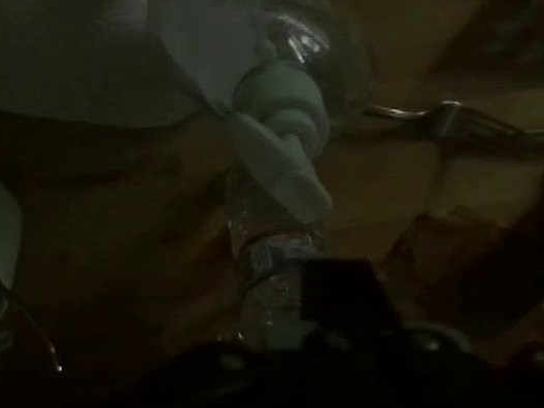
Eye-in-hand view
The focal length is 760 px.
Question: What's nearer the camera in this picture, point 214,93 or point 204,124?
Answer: point 214,93

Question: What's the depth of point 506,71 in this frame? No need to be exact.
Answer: 21 inches

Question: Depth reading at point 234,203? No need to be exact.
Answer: 20 inches

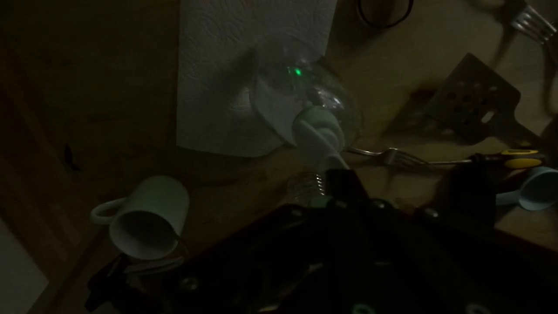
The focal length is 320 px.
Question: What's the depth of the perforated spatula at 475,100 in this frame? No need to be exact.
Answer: 17 inches

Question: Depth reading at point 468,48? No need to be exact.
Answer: 16 inches

